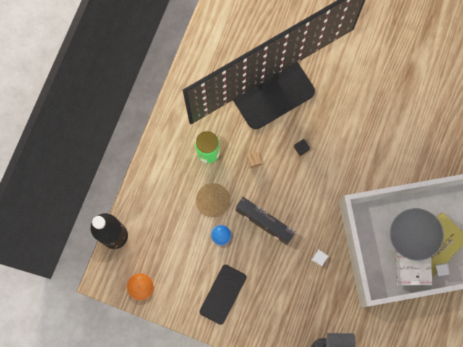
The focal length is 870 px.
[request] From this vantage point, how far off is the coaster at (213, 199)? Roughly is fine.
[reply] around 2.5 metres
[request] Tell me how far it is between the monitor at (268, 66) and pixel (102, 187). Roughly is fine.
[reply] around 1.3 metres
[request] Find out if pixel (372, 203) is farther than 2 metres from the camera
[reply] yes
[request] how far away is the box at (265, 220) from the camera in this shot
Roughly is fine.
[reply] around 2.4 metres
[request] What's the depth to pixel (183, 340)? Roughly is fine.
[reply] around 3.3 metres
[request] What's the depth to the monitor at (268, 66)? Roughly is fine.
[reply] around 2.3 metres
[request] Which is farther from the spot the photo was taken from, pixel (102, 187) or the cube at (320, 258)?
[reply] pixel (102, 187)
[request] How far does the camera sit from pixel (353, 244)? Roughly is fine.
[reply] around 2.3 metres
